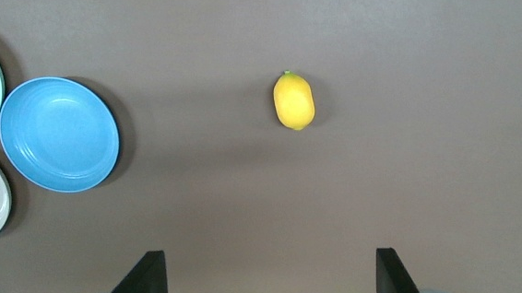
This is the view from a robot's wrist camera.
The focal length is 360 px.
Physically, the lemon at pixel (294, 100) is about 9.2 cm in length.
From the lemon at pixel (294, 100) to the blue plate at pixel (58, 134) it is 40.9 cm.
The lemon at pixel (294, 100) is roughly 5.7 cm across.
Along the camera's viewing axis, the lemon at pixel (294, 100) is 51.8 cm out.
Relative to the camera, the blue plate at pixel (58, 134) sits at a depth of 59.6 cm.
